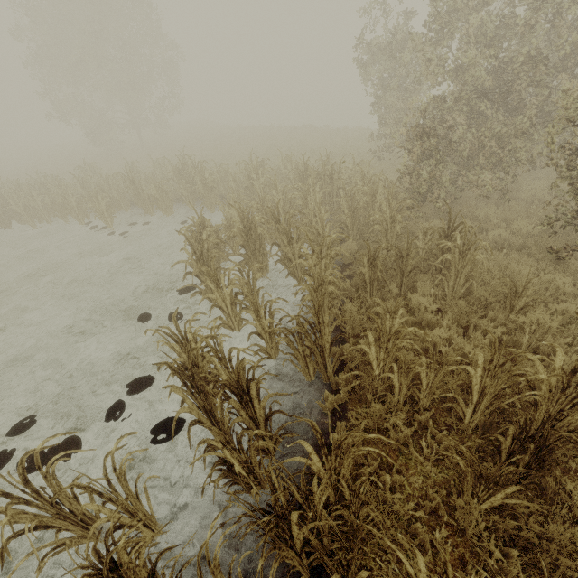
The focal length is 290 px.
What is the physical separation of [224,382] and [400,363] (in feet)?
7.12

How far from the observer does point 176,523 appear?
11.9ft

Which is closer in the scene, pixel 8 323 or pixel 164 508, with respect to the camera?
pixel 164 508

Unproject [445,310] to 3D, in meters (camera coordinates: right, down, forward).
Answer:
(2.85, 0.39, 5.25)

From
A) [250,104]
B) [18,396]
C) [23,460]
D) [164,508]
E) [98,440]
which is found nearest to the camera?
[23,460]

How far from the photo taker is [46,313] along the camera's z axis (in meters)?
8.01

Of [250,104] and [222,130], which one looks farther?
[250,104]

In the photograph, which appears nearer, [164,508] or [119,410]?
[164,508]

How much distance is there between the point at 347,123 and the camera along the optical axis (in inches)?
1143

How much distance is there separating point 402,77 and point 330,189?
589 centimetres

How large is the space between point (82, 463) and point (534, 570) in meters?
5.79

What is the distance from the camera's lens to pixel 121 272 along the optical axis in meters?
9.30

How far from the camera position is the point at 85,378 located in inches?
233

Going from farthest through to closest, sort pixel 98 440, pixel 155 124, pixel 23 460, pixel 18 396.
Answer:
pixel 155 124 → pixel 18 396 → pixel 98 440 → pixel 23 460

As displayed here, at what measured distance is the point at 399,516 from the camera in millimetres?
3010

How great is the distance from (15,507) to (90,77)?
92.7 feet

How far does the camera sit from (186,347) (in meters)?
4.08

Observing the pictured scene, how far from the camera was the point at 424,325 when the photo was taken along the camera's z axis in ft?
17.7

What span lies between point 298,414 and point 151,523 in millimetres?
2191

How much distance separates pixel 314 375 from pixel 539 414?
284 centimetres

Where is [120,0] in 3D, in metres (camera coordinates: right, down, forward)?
(-12.14, -20.80, 20.83)

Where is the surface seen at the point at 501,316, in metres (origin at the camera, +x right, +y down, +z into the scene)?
(3.67, 0.48, 4.98)
